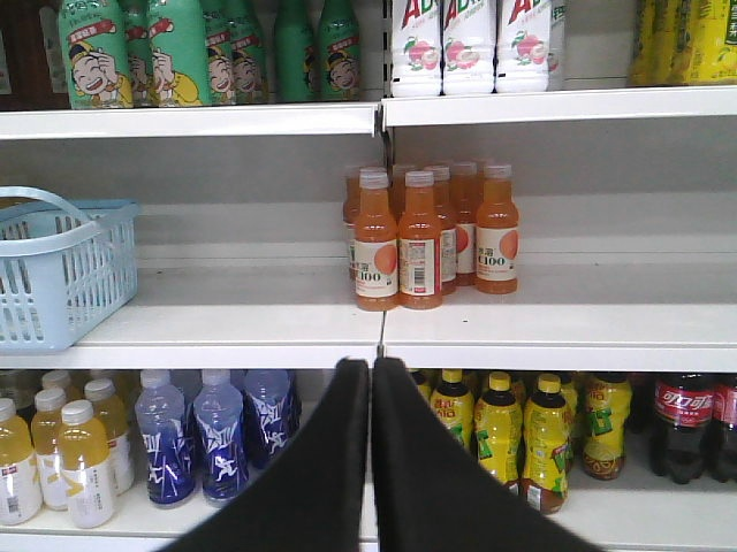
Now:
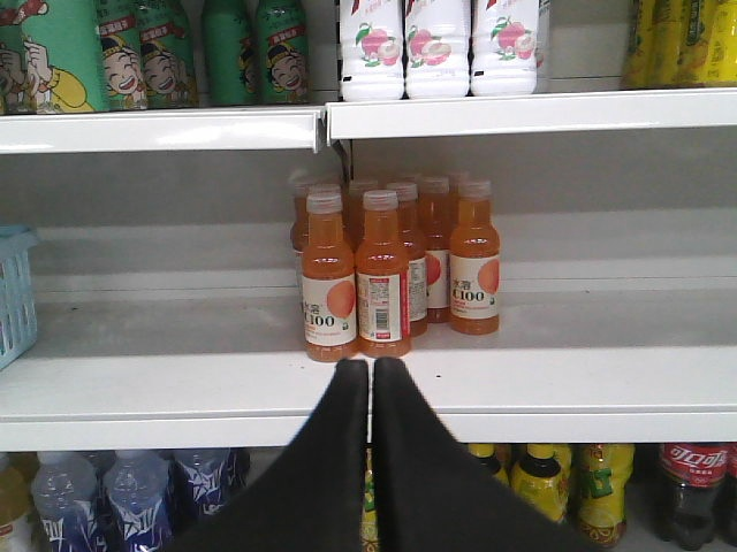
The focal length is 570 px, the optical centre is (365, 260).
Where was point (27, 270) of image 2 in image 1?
[131, 235]
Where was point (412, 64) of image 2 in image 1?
[448, 68]
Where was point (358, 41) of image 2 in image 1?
[406, 51]
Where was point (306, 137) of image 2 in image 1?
[365, 125]
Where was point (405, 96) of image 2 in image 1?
[442, 93]
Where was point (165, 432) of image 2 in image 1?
[250, 356]
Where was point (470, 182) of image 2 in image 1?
[494, 165]
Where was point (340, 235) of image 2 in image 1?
[386, 206]
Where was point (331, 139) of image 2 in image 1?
[385, 126]
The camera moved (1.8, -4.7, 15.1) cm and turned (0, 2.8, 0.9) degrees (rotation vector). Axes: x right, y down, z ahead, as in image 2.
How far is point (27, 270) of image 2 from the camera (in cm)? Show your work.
Same point in image 1: (131, 235)
Lens distortion: small
With the camera's turn undone = (131, 235) rotated by (0, -2.8, -0.9) degrees = (97, 238)
Shift in x = 97 - 27 = 70 px
Pixels from centre = 97 - 365 = -268 px
Depth = (focal length * move right - pixels from centre * move ahead) / shift = (570 * 1.8 - (-268) * 15.1) / 70 = (1026 - (-4046.8)) / 70 = 5072.8 / 70 = 72.5 cm
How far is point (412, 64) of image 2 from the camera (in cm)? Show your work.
Same point in image 1: (448, 68)
Lens distortion: small
With the camera's turn undone = (448, 68) rotated by (0, -2.8, -0.9) degrees = (417, 68)
Shift in x = 417 - 412 = 5 px, too small to triangulate
Depth by eye: about 55.8 cm
